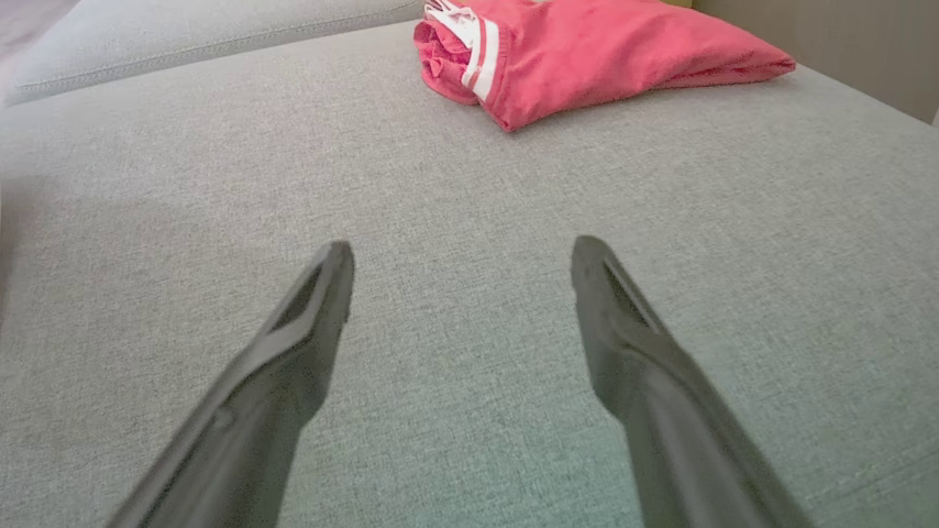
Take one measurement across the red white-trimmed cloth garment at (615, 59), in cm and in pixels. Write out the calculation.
Real size ≈ 22.1 cm
Opposite edges: (421, 62), (790, 57)
Apparent size = sqrt((790 - 421)^2 + (62 - 57)^2) = 369 px
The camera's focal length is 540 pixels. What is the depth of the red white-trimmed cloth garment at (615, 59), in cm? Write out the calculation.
Distance = focal length * real size / apparent size = 540 * 22.1 / 369 = 32.3 cm
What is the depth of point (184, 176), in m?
0.280
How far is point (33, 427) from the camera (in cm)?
18.0
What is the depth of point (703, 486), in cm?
6.1
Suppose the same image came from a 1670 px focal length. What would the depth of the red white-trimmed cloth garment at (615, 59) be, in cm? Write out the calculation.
Distance = focal length * real size / apparent size = 1670 * 22.1 / 369 = 100.0 cm
